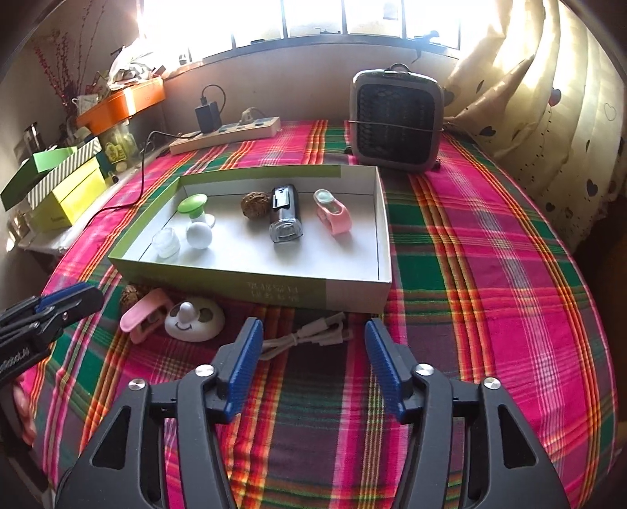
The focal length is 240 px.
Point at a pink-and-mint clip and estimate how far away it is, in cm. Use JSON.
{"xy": [334, 214], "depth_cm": 19.6}
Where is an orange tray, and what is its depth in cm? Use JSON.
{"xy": [136, 100], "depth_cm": 36.7}
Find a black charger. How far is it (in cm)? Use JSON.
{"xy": [207, 114], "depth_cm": 40.4}
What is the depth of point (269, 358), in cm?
14.0
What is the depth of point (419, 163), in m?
0.262
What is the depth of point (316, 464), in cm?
9.6
